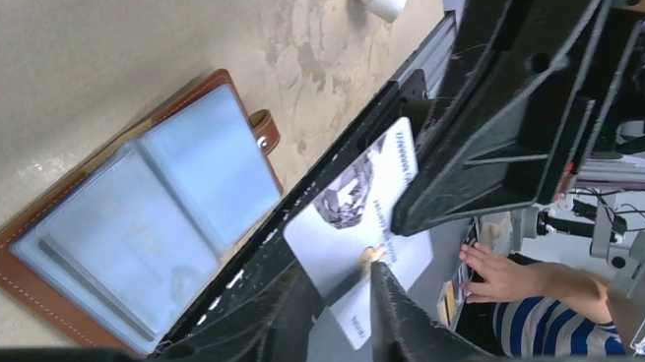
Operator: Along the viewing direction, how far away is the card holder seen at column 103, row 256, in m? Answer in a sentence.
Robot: The card holder seen at column 103, row 256 appears at a camera distance of 0.206 meters.
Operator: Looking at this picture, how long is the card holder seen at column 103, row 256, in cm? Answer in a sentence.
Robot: The estimate for the length of the card holder seen at column 103, row 256 is 14.6 centimeters.
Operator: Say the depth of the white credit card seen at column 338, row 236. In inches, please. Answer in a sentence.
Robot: The white credit card seen at column 338, row 236 sits 5.3 inches from the camera.
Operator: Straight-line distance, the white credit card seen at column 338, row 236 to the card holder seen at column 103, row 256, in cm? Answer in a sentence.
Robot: The direct distance between the white credit card seen at column 338, row 236 and the card holder seen at column 103, row 256 works out to 14.0 centimeters.
